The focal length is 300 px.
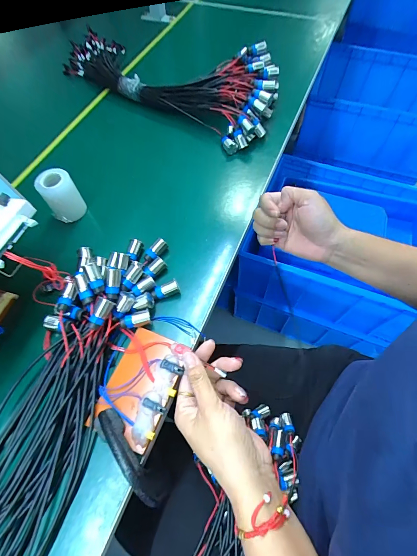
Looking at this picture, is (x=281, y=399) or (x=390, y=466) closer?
(x=390, y=466)

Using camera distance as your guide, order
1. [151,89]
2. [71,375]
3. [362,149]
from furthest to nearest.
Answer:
[362,149], [151,89], [71,375]

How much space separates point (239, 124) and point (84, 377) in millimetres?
446

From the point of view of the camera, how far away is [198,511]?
1.246 feet

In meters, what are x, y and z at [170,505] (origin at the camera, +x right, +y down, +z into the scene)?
(-0.049, 0.298, 0.389)

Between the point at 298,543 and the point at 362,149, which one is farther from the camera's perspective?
the point at 362,149

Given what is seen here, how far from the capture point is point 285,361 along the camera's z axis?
513 millimetres

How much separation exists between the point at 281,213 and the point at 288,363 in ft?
0.858

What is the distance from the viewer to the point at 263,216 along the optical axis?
1.338 feet

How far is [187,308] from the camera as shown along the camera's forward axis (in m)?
0.380

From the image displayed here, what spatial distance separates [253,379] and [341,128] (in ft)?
3.427

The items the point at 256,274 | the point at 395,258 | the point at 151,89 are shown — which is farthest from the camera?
the point at 256,274

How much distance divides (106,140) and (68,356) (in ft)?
1.718

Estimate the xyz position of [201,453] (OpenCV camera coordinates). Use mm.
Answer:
(-7, 162, 274)

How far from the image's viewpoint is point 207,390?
0.966ft

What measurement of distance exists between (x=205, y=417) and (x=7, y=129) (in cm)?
87.3

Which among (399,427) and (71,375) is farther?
(71,375)

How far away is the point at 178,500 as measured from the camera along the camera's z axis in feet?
1.276

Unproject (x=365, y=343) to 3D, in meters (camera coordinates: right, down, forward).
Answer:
(0.470, 0.197, 0.887)

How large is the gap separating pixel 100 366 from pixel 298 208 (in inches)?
12.11

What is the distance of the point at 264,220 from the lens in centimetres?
40.7

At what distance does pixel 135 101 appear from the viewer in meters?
0.583

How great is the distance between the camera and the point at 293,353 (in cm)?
53.4
